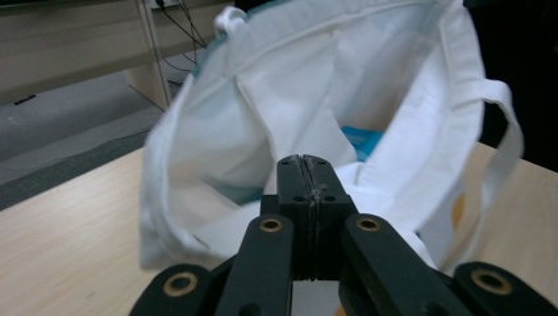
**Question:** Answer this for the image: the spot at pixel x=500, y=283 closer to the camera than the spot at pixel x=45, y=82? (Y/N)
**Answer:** Y

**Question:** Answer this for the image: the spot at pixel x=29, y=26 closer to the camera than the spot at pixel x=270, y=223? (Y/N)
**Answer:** N

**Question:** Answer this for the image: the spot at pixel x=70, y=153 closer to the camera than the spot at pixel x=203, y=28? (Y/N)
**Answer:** Y

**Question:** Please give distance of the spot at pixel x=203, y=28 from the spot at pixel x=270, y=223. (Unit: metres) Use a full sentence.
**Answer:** Taking depth into account, the spot at pixel x=203, y=28 and the spot at pixel x=270, y=223 are 2.11 meters apart.

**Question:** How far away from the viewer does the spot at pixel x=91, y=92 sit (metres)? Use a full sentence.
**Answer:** The range from the camera to the spot at pixel x=91, y=92 is 2.20 meters.

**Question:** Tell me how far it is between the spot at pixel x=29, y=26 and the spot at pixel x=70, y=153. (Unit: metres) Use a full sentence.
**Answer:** A string stretched from the spot at pixel x=29, y=26 to the spot at pixel x=70, y=153 would measure 0.67 meters.

